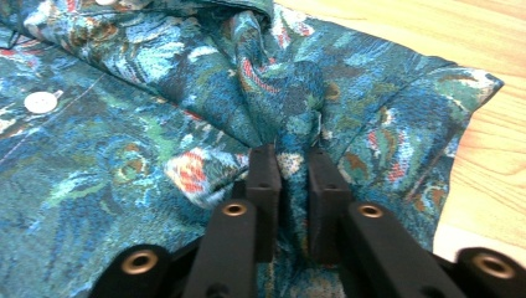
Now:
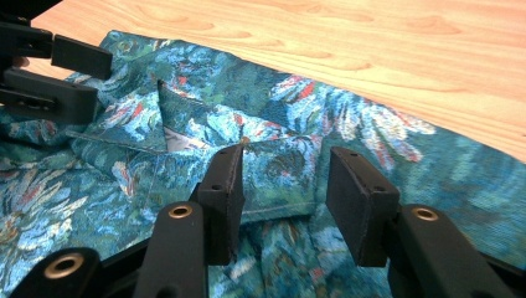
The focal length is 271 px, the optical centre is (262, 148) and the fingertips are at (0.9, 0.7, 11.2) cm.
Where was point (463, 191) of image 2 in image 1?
[340, 54]
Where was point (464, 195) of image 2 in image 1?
[341, 56]
